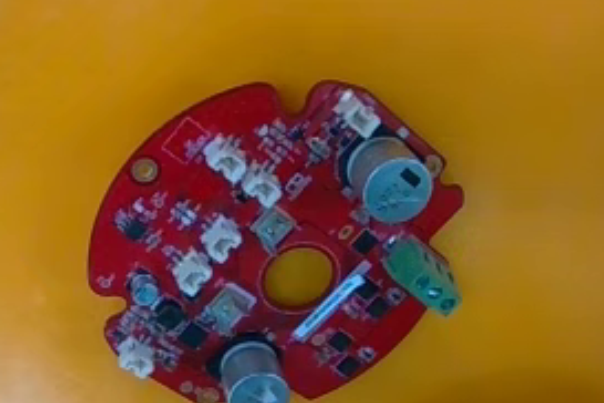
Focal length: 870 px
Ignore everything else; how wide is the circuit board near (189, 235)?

Around 8.3 cm, I'd say.

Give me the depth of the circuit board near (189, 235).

It's 21.0 cm away.

